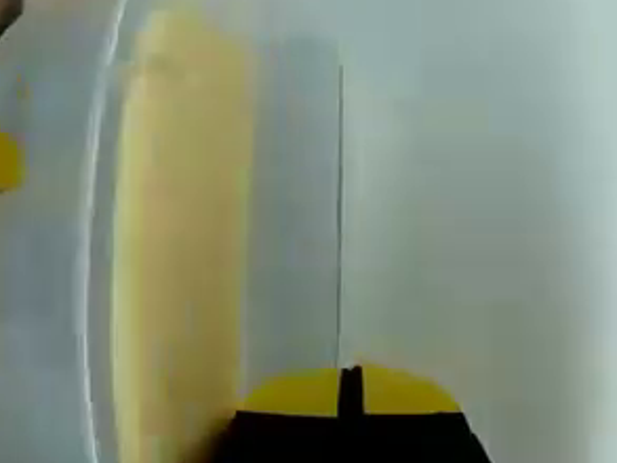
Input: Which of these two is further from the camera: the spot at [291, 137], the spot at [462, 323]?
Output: The spot at [291, 137].
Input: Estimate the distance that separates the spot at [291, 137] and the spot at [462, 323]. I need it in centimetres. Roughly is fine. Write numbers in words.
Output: Eight centimetres.
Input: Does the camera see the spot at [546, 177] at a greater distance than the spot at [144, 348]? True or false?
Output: True.
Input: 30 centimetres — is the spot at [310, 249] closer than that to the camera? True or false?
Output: True.
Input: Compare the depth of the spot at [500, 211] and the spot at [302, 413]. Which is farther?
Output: The spot at [500, 211].
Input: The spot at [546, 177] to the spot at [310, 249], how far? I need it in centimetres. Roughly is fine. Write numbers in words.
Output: Seven centimetres.
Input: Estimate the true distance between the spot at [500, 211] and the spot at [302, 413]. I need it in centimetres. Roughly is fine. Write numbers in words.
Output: Seven centimetres.
